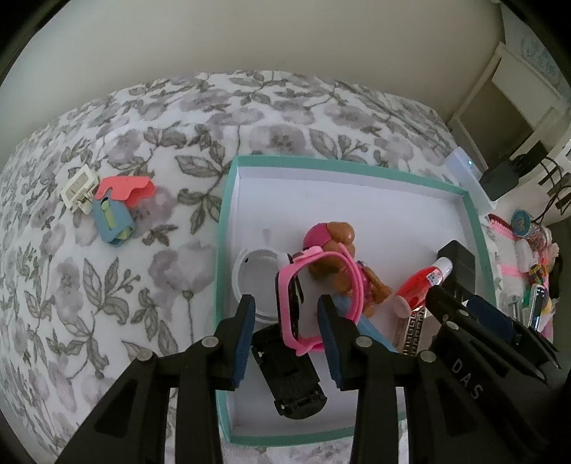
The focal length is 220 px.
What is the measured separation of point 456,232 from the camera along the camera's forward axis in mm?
215

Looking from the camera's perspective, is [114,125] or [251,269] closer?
[251,269]

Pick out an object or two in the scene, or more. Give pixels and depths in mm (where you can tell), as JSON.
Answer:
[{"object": "black toy car", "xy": [289, 371], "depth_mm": 126}, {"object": "pink watch", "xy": [314, 303]}, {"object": "teal-rimmed tray", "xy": [222, 250], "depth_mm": 155}, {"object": "bed", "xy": [107, 286], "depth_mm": 156}, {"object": "cream plastic clip", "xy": [79, 190]}, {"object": "white round lid", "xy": [252, 282], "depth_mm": 171}]

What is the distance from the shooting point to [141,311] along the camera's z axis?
0.155m

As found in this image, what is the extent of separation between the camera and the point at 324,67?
30.8 cm

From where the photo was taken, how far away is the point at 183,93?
0.257 meters

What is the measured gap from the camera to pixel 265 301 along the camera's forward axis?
6.60 inches

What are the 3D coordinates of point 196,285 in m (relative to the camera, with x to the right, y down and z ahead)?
(-0.073, 0.033, 0.169)

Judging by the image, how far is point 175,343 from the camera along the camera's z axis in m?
0.150

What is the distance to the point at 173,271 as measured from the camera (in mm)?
170

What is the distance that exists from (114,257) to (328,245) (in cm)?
19.8

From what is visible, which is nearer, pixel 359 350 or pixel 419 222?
pixel 359 350

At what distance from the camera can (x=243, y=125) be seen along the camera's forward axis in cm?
22.8

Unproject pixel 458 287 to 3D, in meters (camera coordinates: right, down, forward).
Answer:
(0.163, 0.040, 0.155)

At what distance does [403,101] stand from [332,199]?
326 millimetres

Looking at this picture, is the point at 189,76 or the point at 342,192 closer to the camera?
the point at 342,192

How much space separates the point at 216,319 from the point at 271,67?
1.376 ft

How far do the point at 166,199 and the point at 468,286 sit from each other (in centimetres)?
30.7
